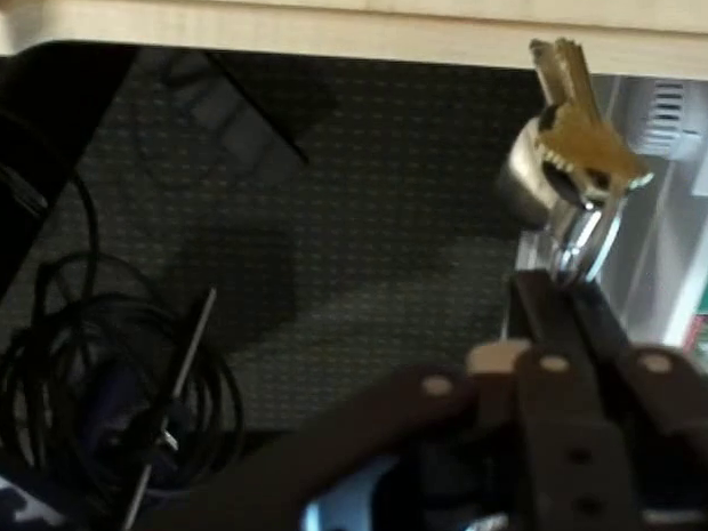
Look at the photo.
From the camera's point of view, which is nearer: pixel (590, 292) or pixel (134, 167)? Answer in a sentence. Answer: The nearer one is pixel (590, 292).
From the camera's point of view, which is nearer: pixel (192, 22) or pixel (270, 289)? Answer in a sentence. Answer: The nearer one is pixel (192, 22).
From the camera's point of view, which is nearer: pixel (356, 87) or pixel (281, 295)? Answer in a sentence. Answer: The nearer one is pixel (356, 87).
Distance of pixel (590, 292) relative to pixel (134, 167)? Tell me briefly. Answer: Close to 115 centimetres.
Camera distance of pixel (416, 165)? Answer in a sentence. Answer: Pixel (416, 165) sits about 124 centimetres away.
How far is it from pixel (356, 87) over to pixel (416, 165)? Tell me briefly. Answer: Approximately 16 centimetres.
